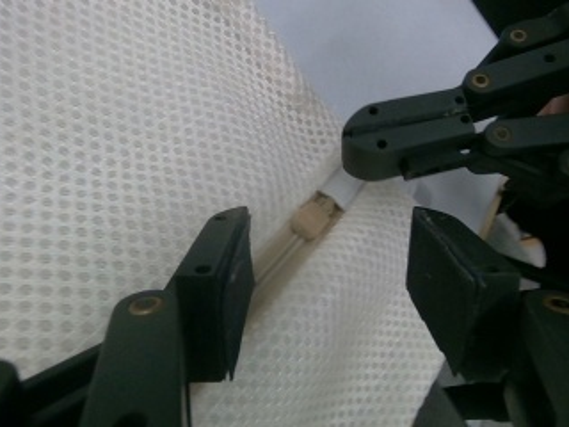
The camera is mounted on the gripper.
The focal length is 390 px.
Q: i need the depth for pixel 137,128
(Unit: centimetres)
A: 12.7 centimetres
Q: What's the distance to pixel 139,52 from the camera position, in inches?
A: 5.3 inches
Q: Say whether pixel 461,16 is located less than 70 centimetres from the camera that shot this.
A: Yep
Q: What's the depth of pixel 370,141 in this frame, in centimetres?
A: 12.2 centimetres
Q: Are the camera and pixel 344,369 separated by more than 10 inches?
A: Nope
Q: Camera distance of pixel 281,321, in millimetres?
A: 120 millimetres
